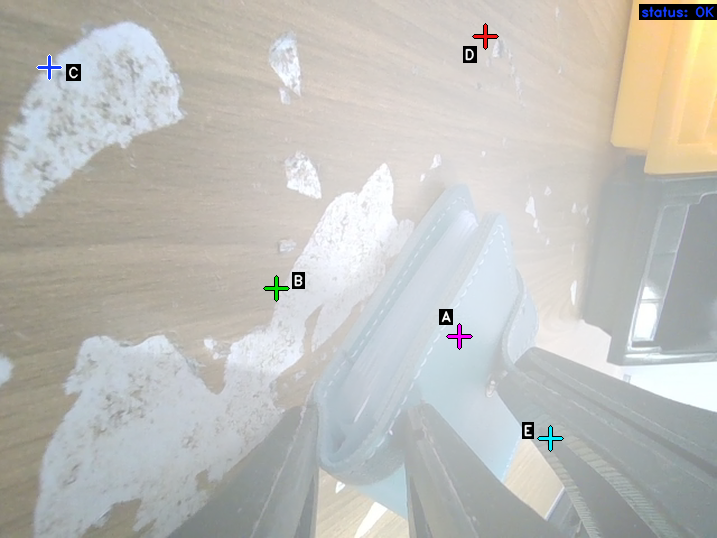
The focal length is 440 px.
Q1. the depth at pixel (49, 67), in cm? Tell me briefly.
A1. Approximately 4.9 cm.

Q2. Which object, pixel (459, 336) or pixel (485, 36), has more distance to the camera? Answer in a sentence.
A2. Pixel (485, 36), it's more distant.

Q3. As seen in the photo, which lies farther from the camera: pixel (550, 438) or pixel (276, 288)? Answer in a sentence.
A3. I'd go with pixel (550, 438).

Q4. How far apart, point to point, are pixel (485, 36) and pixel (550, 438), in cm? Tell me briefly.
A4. Best guess: 11.1 cm.

